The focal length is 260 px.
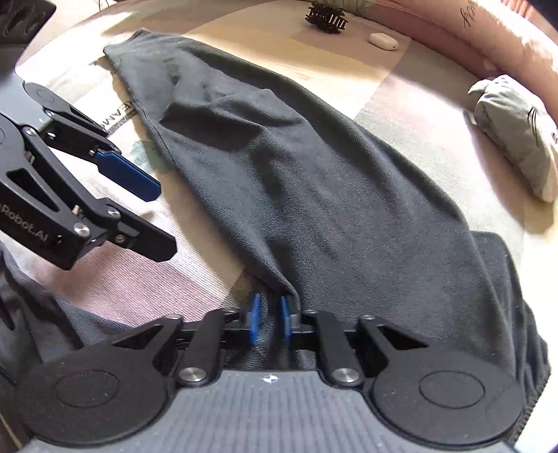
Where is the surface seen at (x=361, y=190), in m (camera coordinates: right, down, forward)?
(0.075, -0.040, 0.199)

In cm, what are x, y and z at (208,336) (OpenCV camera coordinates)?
(-1.9, 3.1, 7.8)

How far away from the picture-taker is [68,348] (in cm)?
13.6

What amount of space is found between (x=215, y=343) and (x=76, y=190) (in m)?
0.085

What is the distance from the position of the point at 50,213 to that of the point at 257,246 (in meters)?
0.129

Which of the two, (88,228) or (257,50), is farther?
(257,50)

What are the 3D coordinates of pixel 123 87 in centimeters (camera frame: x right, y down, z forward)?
(-19.7, -20.5, 26.8)

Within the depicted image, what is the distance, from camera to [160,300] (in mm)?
164

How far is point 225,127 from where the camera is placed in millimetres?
217

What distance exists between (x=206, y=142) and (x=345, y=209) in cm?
13.3

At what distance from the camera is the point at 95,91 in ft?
0.888

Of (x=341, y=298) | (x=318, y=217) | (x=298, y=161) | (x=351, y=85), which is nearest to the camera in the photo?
(x=341, y=298)

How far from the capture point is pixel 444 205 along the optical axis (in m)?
0.187

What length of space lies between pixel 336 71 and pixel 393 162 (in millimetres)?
168

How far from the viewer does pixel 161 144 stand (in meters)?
0.217

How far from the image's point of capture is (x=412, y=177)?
201 millimetres

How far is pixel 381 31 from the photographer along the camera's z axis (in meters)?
0.380

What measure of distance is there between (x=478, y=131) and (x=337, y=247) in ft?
0.988

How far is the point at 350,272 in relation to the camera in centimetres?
17.1

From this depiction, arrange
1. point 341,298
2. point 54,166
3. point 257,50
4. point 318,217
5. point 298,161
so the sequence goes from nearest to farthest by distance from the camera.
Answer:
1. point 54,166
2. point 341,298
3. point 318,217
4. point 298,161
5. point 257,50

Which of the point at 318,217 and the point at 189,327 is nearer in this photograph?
the point at 189,327

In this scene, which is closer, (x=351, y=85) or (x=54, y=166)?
(x=54, y=166)

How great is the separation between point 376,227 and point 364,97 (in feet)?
0.575
